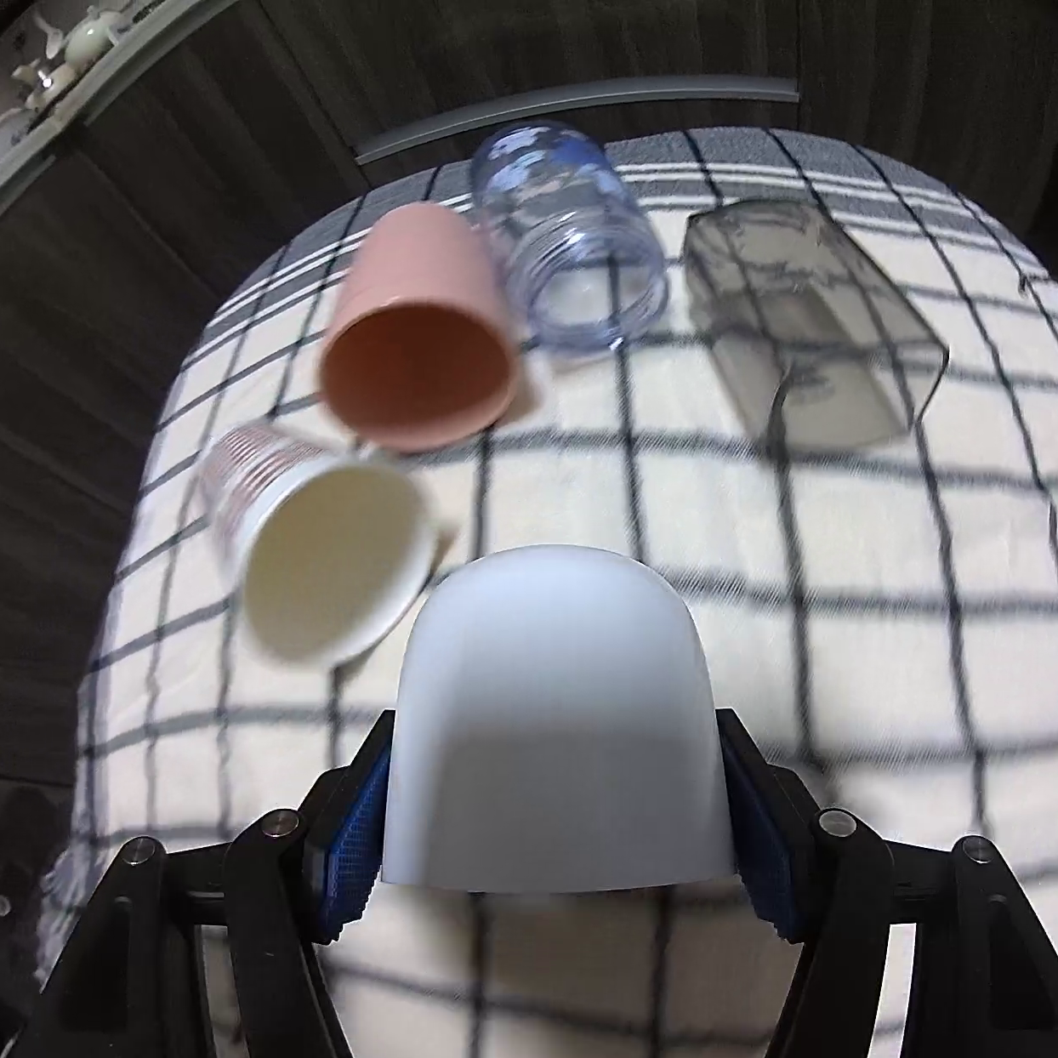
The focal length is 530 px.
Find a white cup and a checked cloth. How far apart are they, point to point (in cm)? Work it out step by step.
White cup: pixel (554, 714), depth ~ 7.9 cm
Checked cloth: pixel (846, 613), depth ~ 15.3 cm
Difference in the image plane ~ 9.6 cm
Depth difference = 15.3 - 7.9 = 7.4 cm
Distance = sqrt(difference in the image plane**2 + depth difference**2) = sqrt(9.6**2 + 7.4**2) = 12.1 cm
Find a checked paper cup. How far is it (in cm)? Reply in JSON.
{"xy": [319, 554], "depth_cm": 15.4}
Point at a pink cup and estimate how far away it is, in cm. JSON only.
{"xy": [418, 339], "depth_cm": 19.0}
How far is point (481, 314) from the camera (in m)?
0.154
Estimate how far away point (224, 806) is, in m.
0.178
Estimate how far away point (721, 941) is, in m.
0.128
